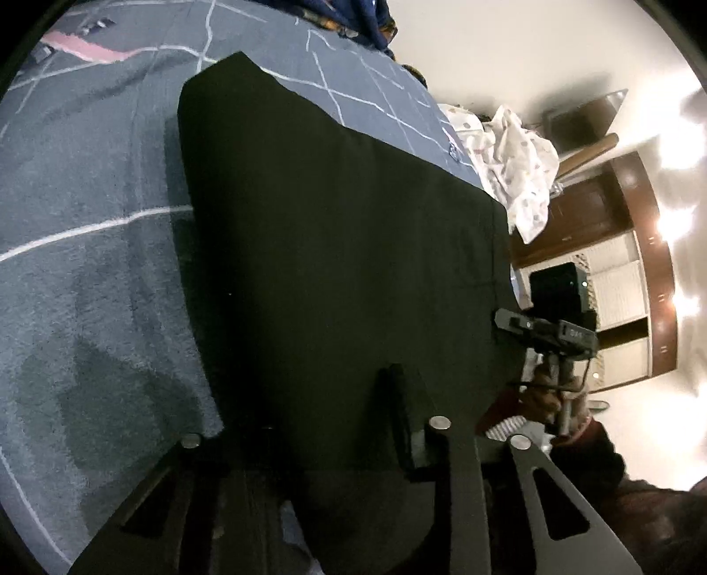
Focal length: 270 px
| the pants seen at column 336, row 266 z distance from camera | 4.7 in |
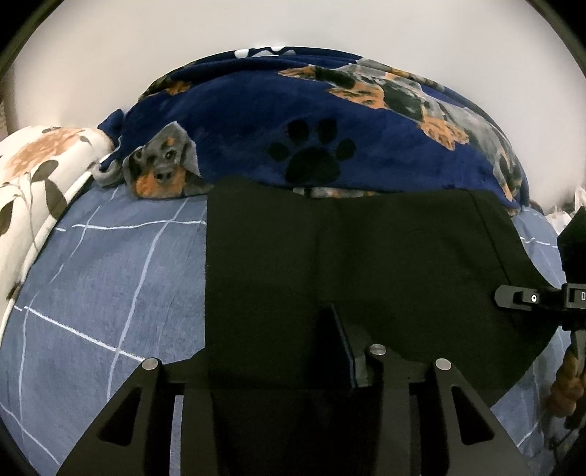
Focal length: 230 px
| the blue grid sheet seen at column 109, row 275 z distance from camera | 5.7 in |
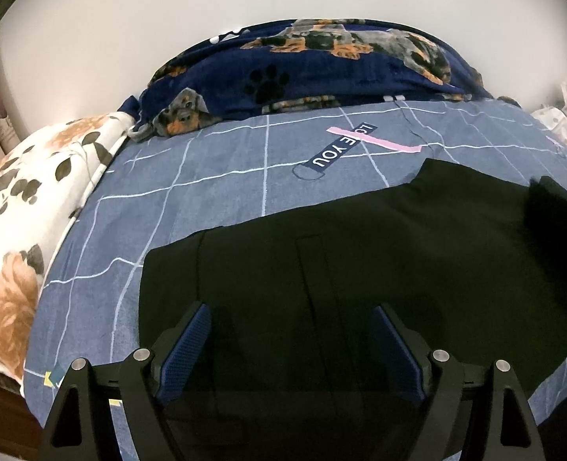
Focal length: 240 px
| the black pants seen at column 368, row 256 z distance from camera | 5.9 in |
